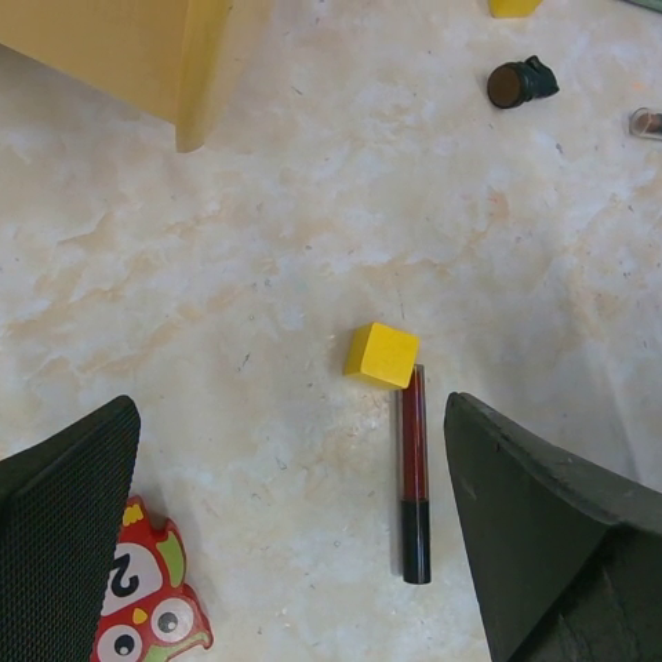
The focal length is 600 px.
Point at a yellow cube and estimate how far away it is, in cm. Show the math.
Pixel: (385, 348)
Opposite edges: (352, 346), (413, 366)
Apparent span = sqrt((413 - 352)^2 + (366 - 346)^2) = 64 px
Actual span: about 3.0 cm
Depth = focal length * actual span / apparent span = 600 * 3.0 / 64 = 28.1 cm
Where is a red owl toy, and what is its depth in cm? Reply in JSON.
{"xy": [153, 624], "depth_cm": 24.5}
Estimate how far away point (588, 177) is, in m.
0.347
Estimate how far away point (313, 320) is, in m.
0.298
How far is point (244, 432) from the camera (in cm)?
28.3
